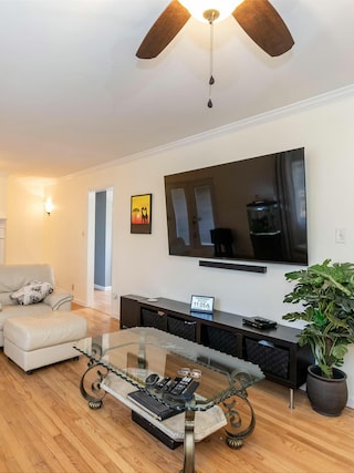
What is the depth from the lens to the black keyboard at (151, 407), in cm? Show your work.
Opposite edges: (128, 394), (173, 416)
True span across the view ≈ 32.0 cm
Apparent span = sqrt((173 - 128)^2 + (416 - 394)^2) = 50 px
Focal length ≈ 320 px
Depth = focal length * true span / apparent span = 320 * 32.0 / 50 = 204.8 cm
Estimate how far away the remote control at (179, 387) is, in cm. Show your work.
Opposite edges: (189, 377), (173, 395)
True span across the view ≈ 14.0 cm
Apparent span = sqrt((189 - 173)^2 + (395 - 377)^2) = 24 px
Depth = focal length * true span / apparent span = 320 * 14.0 / 24 = 186.7 cm
